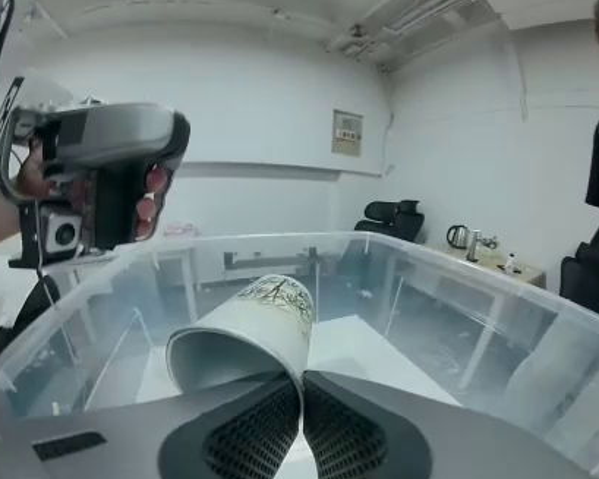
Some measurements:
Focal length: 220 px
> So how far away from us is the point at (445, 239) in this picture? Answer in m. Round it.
The point at (445, 239) sits about 2.26 meters away.
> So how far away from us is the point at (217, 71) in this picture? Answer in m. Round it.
The point at (217, 71) sits about 1.96 meters away.
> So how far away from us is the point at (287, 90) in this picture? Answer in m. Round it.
The point at (287, 90) sits about 2.29 meters away.
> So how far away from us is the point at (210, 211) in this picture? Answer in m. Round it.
The point at (210, 211) sits about 2.34 meters away.
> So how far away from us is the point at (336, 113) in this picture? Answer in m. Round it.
The point at (336, 113) sits about 2.57 meters away.
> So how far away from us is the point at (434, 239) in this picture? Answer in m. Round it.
The point at (434, 239) sits about 2.40 meters away.
